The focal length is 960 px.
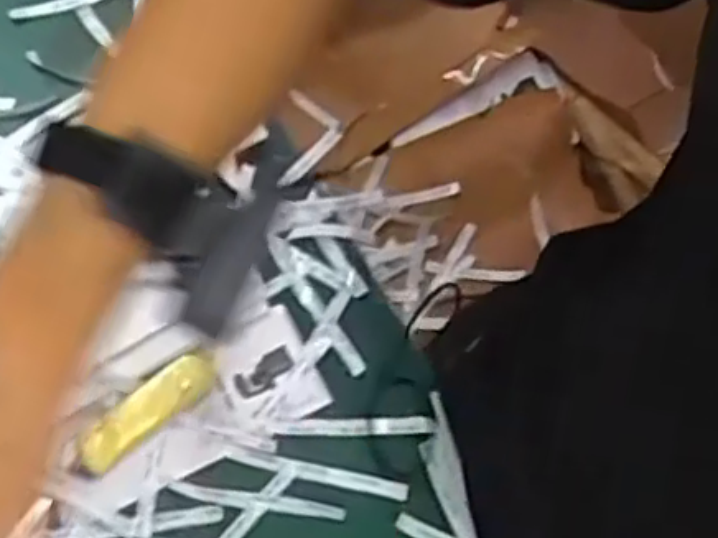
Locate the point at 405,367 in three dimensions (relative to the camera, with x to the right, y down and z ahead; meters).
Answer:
(0.031, 0.068, 0.673)

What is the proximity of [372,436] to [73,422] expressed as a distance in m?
0.199

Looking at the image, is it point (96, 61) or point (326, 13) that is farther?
point (96, 61)

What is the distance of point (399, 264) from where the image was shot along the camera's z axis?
898 millimetres

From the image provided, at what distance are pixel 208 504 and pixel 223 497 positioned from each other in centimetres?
1.0

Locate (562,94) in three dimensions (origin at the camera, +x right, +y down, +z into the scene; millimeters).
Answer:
(212, -184, 1013)

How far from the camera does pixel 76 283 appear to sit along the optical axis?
340 mm

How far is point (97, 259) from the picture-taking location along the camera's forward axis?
343mm

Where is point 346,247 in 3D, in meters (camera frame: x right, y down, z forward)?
(-0.010, -0.016, 0.703)

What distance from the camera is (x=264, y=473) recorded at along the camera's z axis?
64.1cm

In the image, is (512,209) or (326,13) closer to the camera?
(326,13)

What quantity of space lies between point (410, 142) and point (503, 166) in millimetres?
103

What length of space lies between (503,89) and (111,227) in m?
0.708

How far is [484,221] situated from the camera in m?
0.960

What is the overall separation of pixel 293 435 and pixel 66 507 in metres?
0.152

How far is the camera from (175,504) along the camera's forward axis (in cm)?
62.6

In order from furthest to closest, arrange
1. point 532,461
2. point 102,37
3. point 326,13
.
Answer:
point 102,37
point 532,461
point 326,13

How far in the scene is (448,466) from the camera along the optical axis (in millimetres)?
658

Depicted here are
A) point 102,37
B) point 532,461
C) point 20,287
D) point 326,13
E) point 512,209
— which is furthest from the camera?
point 512,209

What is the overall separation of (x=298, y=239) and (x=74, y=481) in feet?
0.736

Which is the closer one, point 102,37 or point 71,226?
point 71,226

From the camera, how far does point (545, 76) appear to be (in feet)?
3.283

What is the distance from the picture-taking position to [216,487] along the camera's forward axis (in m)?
0.634
